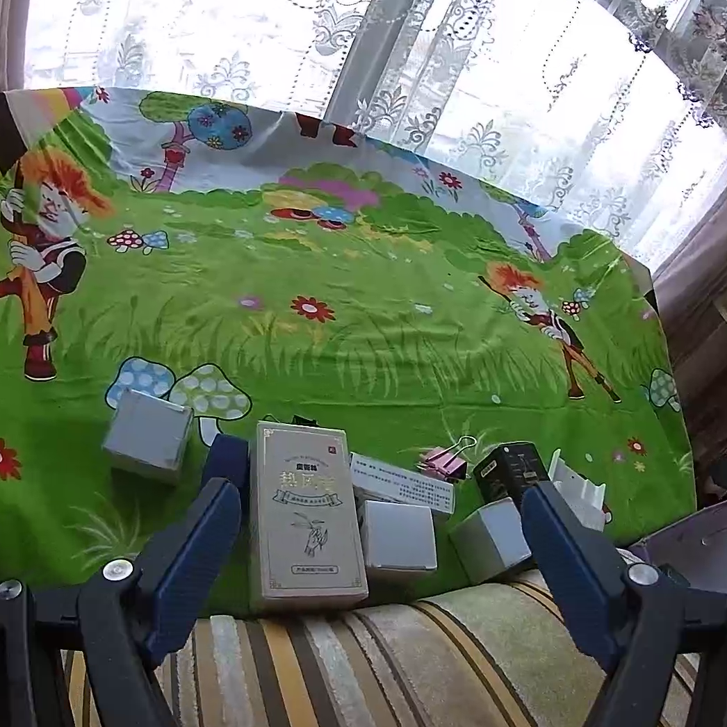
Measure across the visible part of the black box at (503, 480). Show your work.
True span ~ 5.4 cm
Edges: (484, 499), (536, 449)
Apparent span = sqrt((536 - 484)**2 + (499 - 449)**2) = 72 px
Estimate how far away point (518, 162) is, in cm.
73.7
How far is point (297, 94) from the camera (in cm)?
61.1
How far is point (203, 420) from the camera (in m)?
0.265
